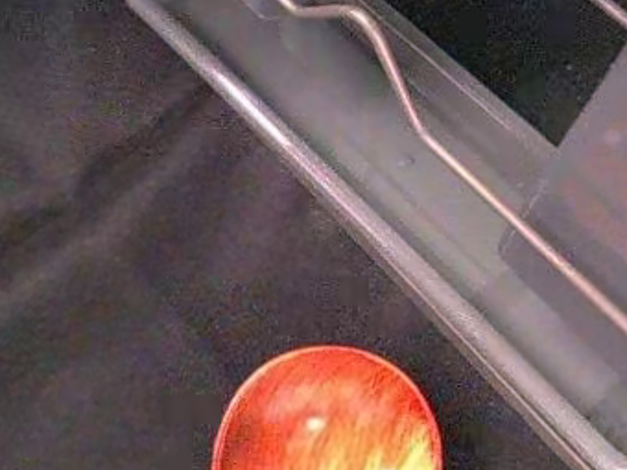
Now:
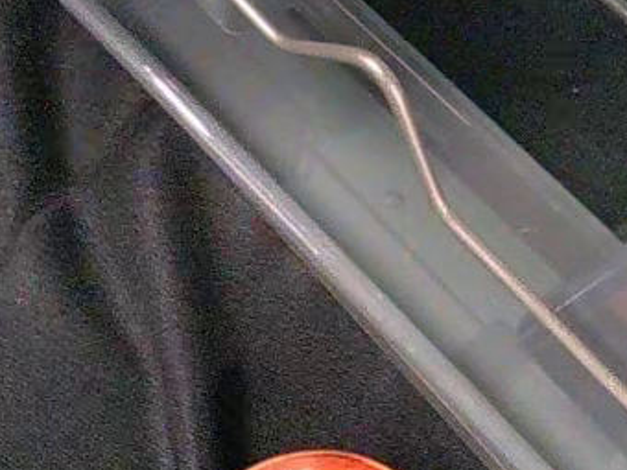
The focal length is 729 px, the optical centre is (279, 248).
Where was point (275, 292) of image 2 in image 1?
[307, 239]
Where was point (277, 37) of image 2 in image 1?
[295, 8]
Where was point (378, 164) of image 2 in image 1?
[394, 132]
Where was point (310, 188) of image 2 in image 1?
[335, 153]
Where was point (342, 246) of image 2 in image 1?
[362, 198]
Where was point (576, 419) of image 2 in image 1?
[564, 337]
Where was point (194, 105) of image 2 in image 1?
[237, 85]
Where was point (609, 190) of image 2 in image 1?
hidden
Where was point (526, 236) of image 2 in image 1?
[523, 190]
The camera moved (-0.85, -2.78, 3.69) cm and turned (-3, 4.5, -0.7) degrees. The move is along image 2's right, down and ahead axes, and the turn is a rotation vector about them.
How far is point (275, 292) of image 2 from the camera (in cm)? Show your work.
Same point in image 1: (307, 239)
Lens distortion: small
Corrected for the turn = (307, 239) rotated by (3, -4.5, 0.7) degrees = (250, 201)
Disparity in y = 201 - 292 = -91 px
Pixels from centre = 201 - 248 = -47 px
Depth = (focal length × move down - pixels from centre × move ahead) / disparity = (729 × (-2.78) - (-47) × 3.69) / (-91) = (-2026.62 - (-173.43)) / (-91) = -1853.19 / (-91) = 20.4 cm
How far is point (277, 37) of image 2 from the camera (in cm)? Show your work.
Same point in image 1: (295, 8)
Lens distortion: small
Corrected for the turn = (295, 8) rotated by (3, -4.5, 0.7) degrees = (241, -36)
Disparity in y = -36 - 37 = -73 px
Pixels from centre = -36 - 248 = -284 px
Depth = (focal length × move down - pixels from centre × move ahead) / disparity = (729 × (-2.78) - (-284) × 3.69) / (-73) = (-2026.62 - (-1047.96)) / (-73) = -978.66 / (-73) = 13.4 cm
